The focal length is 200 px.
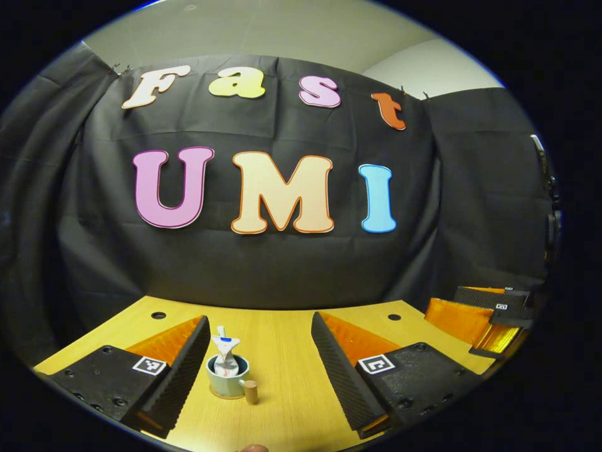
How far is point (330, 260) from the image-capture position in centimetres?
69.2

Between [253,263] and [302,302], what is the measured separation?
0.830 ft

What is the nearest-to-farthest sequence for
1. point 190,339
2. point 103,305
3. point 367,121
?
point 190,339 → point 103,305 → point 367,121

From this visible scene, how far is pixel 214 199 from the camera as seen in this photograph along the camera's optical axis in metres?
0.59

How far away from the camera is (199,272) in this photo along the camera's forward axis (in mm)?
600

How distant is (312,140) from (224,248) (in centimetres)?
53.5

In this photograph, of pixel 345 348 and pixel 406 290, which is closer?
pixel 345 348

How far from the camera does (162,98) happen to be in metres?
0.52

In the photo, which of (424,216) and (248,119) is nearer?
(248,119)

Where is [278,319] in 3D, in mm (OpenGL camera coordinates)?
(-65, -354, -604)

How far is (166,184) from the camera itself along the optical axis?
0.54m

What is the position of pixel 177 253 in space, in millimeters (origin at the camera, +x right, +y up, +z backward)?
(-407, -105, -571)

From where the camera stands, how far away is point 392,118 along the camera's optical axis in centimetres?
80.6

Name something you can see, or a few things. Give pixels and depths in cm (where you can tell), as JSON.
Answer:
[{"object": "tabletop", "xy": [288, 376], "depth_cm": 32.0}, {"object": "short wooden knob-like handle", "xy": [251, 391]}, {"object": "toothpaste", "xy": [225, 355]}, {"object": "slim white toothbrush", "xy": [221, 331]}]

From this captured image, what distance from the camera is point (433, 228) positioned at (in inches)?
31.24

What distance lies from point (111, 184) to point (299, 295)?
844mm

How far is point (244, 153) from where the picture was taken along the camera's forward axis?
23.85 inches

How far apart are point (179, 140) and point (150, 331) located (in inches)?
28.17
